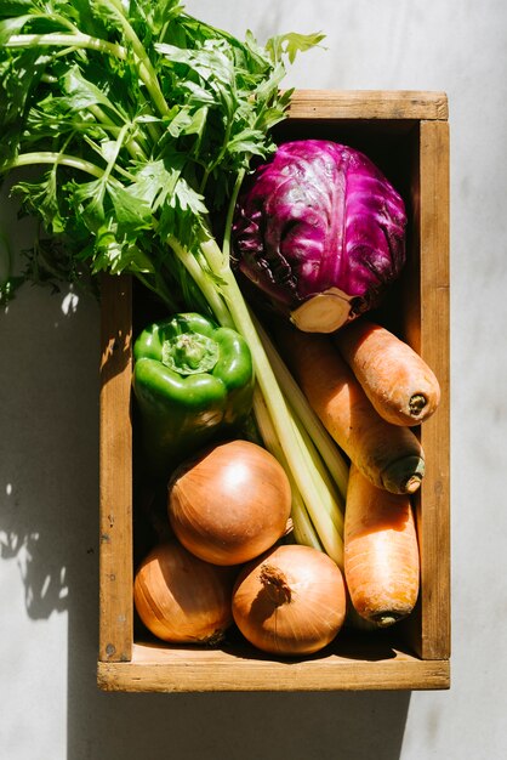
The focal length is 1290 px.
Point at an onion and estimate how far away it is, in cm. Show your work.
Location: (229, 503)
Opposite edges: (181, 542), (278, 463)
Apparent size = √((278 - 181)² + (542 - 463)²) = 125 px
Physical size ≈ 8.4 cm
Distance = focal length × physical size / apparent size = 1290 × 8.4 / 125 = 86.7 cm
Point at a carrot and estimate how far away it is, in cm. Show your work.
Location: (352, 413)
Opposite edges: (282, 328), (415, 489)
Apparent size = √((415 - 282)² + (489 - 328)²) = 209 px
Physical size ≈ 14.6 cm
Distance = focal length × physical size / apparent size = 1290 × 14.6 / 209 = 90.1 cm
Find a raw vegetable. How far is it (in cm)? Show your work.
Location: (320, 232)
Opposite edges: (308, 140), (330, 332)
Apparent size = √((330 - 308)² + (332 - 140)²) = 193 px
Physical size ≈ 12.9 cm
Distance = focal length × physical size / apparent size = 1290 × 12.9 / 193 = 86.2 cm
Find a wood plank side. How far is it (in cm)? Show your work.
Location: (442, 369)
Opposite edges: (434, 122), (438, 657)
Apparent size = √((438 - 434)² + (657 - 122)²) = 535 px
Physical size ≈ 36.5 cm
Distance = focal length × physical size / apparent size = 1290 × 36.5 / 535 = 88.0 cm
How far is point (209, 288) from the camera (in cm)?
88.0
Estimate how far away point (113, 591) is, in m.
0.871
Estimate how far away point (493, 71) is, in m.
0.998
